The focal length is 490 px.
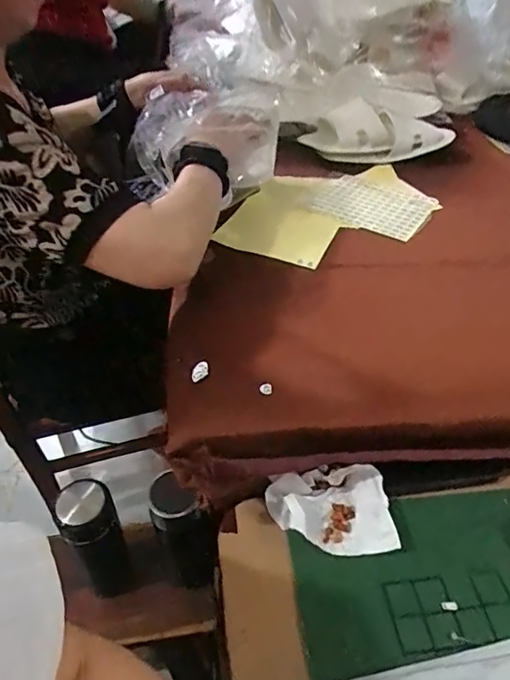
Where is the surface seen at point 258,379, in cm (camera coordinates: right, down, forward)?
(0.4, 4.0, 50.0)

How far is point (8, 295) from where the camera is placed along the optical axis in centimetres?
69.8

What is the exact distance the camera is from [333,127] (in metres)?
0.891

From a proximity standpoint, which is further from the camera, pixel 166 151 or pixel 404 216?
pixel 404 216

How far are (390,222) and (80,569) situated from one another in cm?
65.9

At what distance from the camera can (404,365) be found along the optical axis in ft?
1.759

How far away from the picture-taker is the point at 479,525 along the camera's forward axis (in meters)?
0.505

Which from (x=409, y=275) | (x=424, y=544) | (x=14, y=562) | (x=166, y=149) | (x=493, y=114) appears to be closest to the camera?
(x=14, y=562)

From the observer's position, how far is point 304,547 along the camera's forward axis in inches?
19.26

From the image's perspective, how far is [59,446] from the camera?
1.243 meters

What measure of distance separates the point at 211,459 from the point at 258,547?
121 millimetres

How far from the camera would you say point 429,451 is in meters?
0.490

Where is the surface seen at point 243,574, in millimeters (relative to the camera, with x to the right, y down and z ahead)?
(-11, 234, 490)

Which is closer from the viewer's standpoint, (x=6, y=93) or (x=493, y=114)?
(x=6, y=93)

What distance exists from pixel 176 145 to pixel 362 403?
43.9cm

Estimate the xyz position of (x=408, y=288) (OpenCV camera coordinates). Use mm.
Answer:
(190, -64, 604)

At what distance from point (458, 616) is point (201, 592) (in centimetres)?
33.7

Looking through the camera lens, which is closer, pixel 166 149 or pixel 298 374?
pixel 298 374

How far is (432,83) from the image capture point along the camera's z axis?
107.7 centimetres

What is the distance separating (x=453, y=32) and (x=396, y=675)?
1.326 meters

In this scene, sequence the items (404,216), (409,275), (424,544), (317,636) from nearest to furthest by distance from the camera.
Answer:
1. (317,636)
2. (424,544)
3. (409,275)
4. (404,216)

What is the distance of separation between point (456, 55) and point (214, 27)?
67.9cm

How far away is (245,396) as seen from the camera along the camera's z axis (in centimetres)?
49.0
